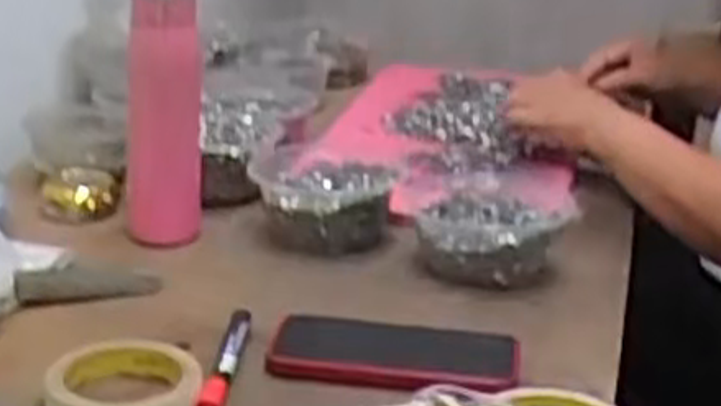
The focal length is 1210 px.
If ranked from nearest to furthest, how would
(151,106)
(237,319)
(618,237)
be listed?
(237,319) → (151,106) → (618,237)

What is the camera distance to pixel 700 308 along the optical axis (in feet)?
3.93

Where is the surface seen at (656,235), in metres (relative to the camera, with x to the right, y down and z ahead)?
(0.283, 0.032, 1.181)

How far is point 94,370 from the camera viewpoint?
774 mm

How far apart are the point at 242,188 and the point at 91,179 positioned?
0.455ft

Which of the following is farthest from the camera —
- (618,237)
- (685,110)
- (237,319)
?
(685,110)

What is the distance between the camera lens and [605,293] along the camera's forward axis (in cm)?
99.7

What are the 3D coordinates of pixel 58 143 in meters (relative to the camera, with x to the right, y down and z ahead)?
(-0.304, -0.060, 1.197)

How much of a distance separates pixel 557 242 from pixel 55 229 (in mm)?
440

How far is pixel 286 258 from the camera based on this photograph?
1.01 metres

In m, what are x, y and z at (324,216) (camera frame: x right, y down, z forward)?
(-0.031, 0.011, 1.014)

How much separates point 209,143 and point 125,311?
249 millimetres

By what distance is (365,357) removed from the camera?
2.713 feet

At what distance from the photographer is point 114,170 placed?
3.699 feet

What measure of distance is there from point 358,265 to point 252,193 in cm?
16.6

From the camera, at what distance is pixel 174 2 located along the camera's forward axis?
970mm

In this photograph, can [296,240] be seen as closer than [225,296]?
No

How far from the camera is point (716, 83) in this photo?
1.51 m

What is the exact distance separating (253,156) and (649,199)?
35.0cm

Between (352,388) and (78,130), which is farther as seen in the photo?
(78,130)

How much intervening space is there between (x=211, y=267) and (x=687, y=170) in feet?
1.47

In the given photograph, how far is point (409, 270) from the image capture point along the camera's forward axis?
38.66 inches
